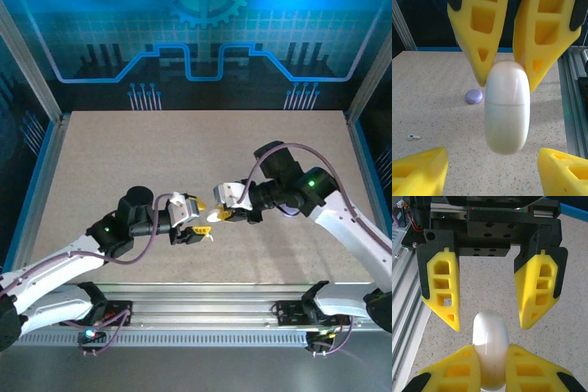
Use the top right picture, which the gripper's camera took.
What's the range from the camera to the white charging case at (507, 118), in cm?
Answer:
6.4 cm
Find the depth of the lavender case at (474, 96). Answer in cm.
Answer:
44.4 cm
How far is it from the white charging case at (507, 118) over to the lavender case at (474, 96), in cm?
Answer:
38.4 cm
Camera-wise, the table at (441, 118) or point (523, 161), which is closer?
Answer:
point (523, 161)
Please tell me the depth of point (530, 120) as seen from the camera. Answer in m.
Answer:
0.387 m
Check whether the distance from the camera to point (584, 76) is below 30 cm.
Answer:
no
